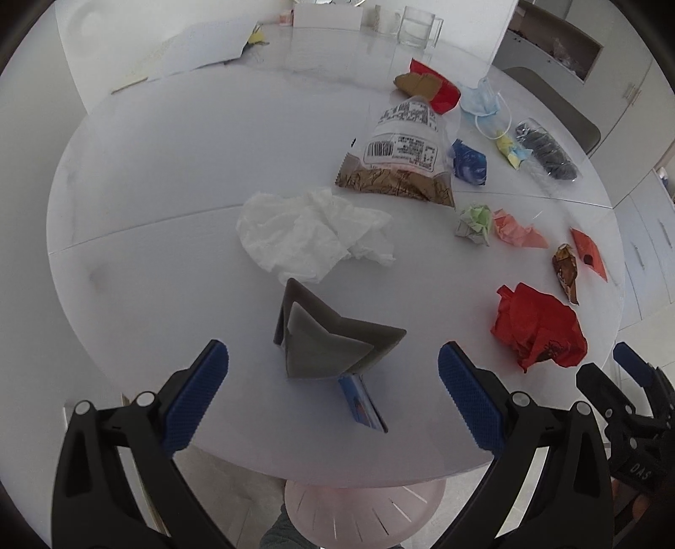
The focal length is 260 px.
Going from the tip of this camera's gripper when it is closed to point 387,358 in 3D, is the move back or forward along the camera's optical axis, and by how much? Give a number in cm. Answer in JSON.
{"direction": "forward", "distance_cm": 2.7}

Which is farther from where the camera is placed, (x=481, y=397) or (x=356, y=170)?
(x=356, y=170)

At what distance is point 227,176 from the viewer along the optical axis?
0.672 feet

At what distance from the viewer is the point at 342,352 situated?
11.7cm

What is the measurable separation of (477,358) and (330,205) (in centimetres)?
15.4

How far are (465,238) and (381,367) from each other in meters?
0.132

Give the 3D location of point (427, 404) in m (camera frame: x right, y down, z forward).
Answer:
(0.062, 0.085, 0.147)

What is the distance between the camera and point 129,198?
188 millimetres

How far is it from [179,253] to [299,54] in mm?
439

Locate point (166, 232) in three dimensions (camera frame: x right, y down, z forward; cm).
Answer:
(-13.4, -3.5, 17.7)

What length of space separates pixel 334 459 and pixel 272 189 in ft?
0.665

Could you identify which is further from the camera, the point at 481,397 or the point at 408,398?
the point at 408,398

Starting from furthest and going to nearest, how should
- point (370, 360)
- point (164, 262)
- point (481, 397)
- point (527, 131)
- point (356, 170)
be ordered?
1. point (527, 131)
2. point (356, 170)
3. point (164, 262)
4. point (370, 360)
5. point (481, 397)

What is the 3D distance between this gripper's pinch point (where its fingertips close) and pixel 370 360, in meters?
0.023

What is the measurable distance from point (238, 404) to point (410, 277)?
0.144 m

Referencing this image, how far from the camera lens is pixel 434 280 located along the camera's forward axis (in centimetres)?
18.3

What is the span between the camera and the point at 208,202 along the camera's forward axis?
7.57 inches

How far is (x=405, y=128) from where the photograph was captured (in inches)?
7.15

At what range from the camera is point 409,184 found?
209mm

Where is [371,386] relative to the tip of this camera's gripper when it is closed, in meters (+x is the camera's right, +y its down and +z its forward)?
(0.024, 0.034, 0.019)

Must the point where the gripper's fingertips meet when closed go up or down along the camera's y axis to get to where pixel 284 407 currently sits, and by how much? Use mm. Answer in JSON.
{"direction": "down", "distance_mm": 44}

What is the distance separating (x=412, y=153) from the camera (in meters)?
0.191

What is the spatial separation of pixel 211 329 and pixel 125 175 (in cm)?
21.1

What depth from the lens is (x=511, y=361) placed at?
0.162 metres

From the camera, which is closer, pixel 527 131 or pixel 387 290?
pixel 387 290

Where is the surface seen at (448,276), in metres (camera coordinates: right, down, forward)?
(0.089, 0.001, 0.186)

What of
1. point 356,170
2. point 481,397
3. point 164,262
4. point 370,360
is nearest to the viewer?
point 481,397
